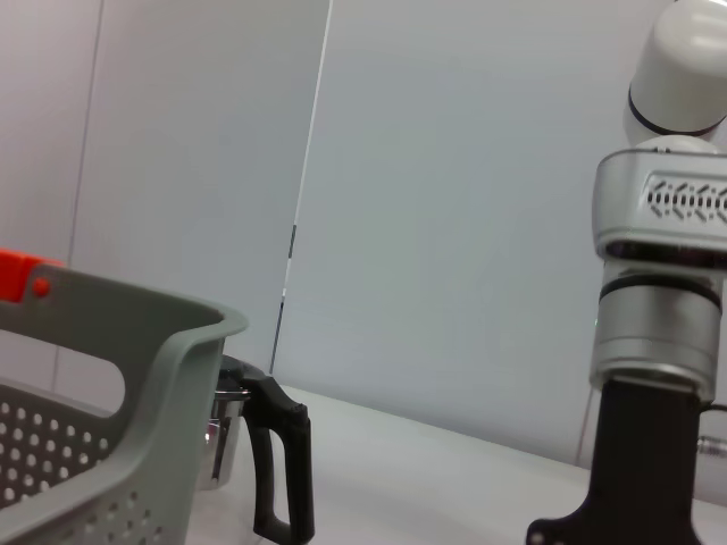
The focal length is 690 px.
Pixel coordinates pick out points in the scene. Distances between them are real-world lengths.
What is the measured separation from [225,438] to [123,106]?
26.7 centimetres

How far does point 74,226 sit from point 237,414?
0.637ft

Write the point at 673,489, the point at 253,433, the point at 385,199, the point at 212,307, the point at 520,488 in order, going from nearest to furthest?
the point at 212,307 → the point at 673,489 → the point at 253,433 → the point at 520,488 → the point at 385,199

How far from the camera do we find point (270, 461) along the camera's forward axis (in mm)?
470

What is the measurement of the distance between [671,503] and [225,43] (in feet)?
1.71

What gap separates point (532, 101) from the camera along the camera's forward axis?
2.570 ft

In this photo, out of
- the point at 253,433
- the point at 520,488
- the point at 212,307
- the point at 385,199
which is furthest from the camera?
the point at 385,199

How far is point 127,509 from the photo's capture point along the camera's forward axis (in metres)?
0.22

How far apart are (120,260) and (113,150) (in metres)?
0.09

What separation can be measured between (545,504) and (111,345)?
48.7 cm

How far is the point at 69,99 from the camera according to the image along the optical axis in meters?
0.49

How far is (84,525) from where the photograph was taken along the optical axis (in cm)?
20.1

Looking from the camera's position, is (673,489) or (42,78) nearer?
(673,489)

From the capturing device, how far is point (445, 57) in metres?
0.80

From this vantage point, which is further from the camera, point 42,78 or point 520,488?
point 520,488

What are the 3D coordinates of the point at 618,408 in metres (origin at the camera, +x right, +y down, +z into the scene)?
(0.139, 0.070, 0.369)

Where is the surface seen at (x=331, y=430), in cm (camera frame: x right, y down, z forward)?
(-2.7, 16.7, 75.3)

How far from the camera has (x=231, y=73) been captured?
66.2 centimetres

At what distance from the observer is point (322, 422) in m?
0.77

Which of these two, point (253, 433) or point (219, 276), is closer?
point (253, 433)

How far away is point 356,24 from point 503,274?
1.119 ft

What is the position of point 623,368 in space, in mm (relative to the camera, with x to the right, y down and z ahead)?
(143, 49, 373)

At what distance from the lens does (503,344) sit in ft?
2.68
